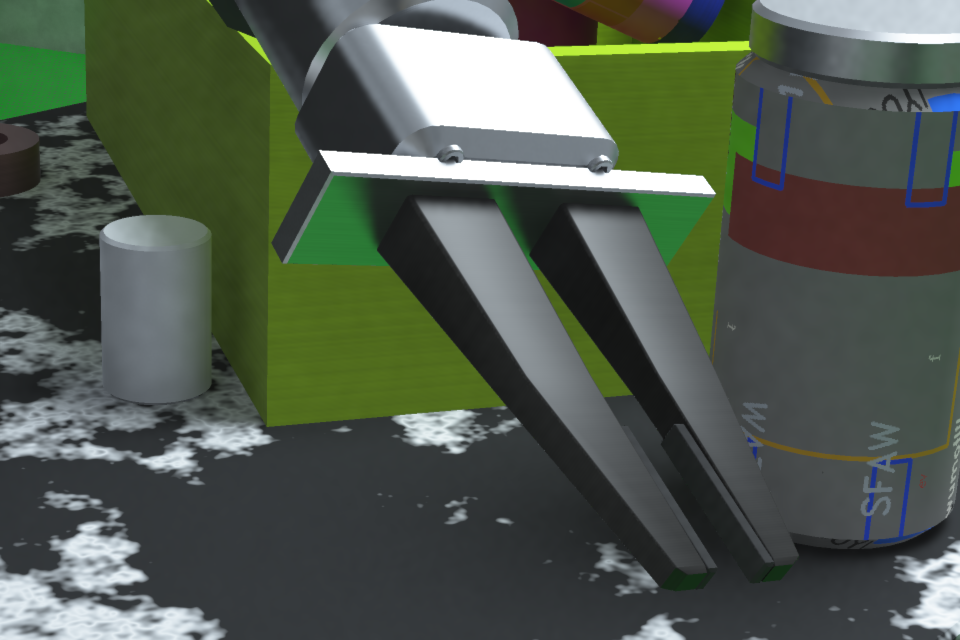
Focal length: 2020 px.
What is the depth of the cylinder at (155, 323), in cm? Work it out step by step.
True span ≈ 6.3 cm
Edge pixels: (155, 215), (155, 404)
Span in pixels = 404 - 215 = 189 px
Depth = focal length · true span / span in pixels = 2020 · 6.3 / 189 = 67.3 cm
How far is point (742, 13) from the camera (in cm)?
95.1
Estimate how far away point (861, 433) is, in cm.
57.3
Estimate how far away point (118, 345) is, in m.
0.664
